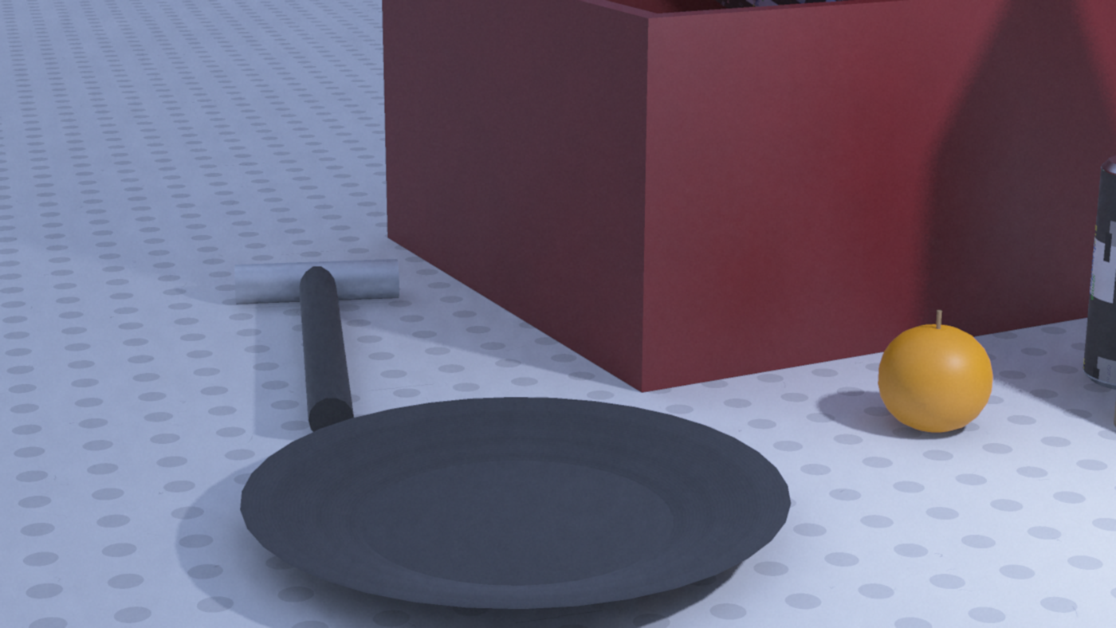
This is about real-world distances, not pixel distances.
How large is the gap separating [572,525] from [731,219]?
26.7 cm

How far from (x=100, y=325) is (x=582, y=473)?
0.410 m

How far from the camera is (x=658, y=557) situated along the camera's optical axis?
870 millimetres

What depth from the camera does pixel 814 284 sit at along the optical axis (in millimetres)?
1143

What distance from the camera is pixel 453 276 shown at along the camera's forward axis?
134.1 cm

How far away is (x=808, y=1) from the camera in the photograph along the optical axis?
135.4 cm

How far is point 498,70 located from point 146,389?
31.1cm

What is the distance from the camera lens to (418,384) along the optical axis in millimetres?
1120

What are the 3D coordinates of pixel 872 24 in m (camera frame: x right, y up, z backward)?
(0.186, 0.171, -1.112)

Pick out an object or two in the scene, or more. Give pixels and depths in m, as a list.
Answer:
- plate [515,502]: 0.937 m

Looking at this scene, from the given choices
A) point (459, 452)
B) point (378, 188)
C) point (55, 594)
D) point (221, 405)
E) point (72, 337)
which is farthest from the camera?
point (378, 188)

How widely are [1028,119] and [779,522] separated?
1.401 ft

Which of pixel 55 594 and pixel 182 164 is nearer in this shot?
pixel 55 594

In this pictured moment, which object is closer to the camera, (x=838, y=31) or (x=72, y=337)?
(x=838, y=31)

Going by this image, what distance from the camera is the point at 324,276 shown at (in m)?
1.255

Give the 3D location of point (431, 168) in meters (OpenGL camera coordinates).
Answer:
(-0.091, 0.104, -1.350)

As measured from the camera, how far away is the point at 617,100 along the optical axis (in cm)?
108.7

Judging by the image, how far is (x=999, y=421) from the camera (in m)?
1.062
